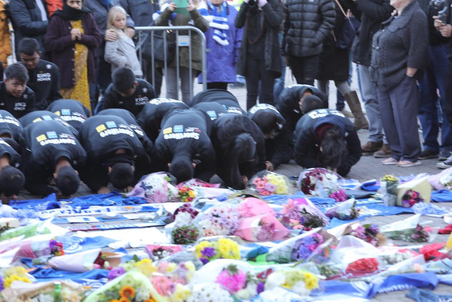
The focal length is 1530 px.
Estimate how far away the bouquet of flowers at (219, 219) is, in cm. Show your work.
Edges: (194, 219), (239, 219)
Real size ≈ 35.7 cm
Size in the image = 239 − 194 = 45 px
Distance from the camera = focal length × real size / size in the image = 1530 × 35.7 / 45 = 1213.8 cm
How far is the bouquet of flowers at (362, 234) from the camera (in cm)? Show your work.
Edges: (347, 225), (386, 240)
Real size ≈ 32.3 cm
Size in the image = √((386 − 347)² + (240 − 225)²) = 42 px
Distance from the camera = focal length × real size / size in the image = 1530 × 32.3 / 42 = 1176.6 cm
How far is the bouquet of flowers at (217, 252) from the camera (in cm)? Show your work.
Edges: (195, 253), (239, 247)
Real size ≈ 30.3 cm
Size in the image = √((239 − 195)² + (253 − 247)²) = 44 px
Distance from the camera = focal length × real size / size in the image = 1530 × 30.3 / 44 = 1053.6 cm
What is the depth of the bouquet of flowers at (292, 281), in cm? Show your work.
Edges: (267, 277), (318, 285)
Real size ≈ 32.4 cm
Size in the image = √((318 − 267)² + (285 − 277)²) = 52 px
Distance from the camera = focal length × real size / size in the image = 1530 × 32.4 / 52 = 953.3 cm
